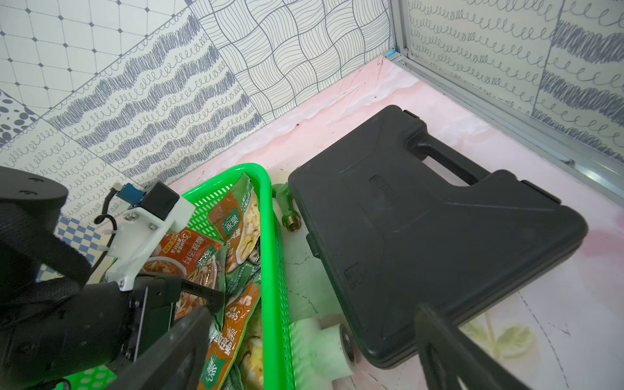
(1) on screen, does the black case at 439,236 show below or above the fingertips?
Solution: Above
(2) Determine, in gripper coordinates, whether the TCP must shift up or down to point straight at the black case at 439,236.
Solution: down
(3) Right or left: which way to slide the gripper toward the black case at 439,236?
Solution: right
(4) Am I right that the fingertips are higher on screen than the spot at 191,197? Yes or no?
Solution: No
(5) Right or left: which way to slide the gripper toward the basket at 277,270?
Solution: left
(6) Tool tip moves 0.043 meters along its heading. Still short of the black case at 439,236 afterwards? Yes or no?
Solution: Yes
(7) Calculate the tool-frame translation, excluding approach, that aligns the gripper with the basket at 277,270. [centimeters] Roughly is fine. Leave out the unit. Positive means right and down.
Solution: (-3, 6)
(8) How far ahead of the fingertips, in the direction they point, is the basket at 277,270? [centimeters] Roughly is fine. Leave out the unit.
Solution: 9
